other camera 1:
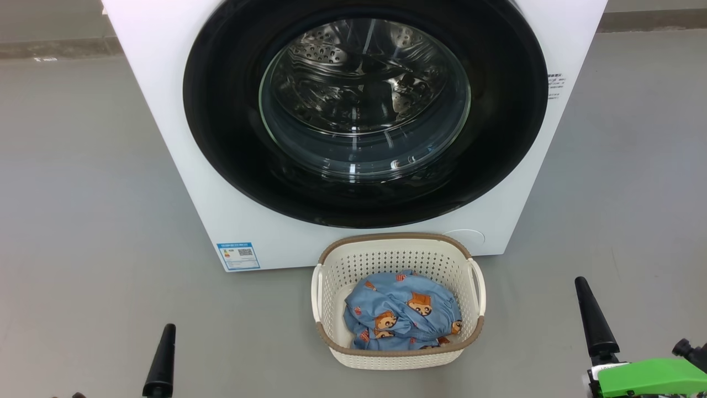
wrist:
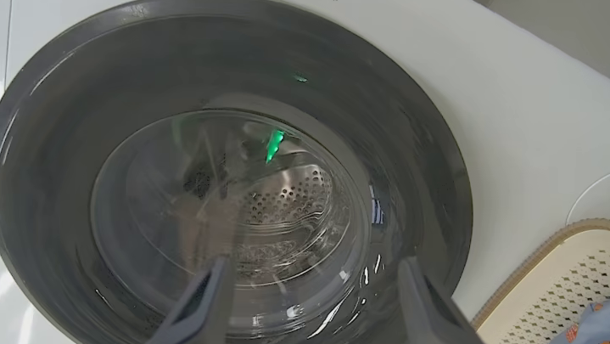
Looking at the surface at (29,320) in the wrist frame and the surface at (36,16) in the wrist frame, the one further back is the surface at (29,320) in the wrist frame.
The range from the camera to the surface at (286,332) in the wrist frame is 49 cm.
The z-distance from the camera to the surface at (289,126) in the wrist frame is 37 cm.
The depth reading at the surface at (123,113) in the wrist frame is 35 cm.
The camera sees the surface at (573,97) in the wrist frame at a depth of 38 cm.
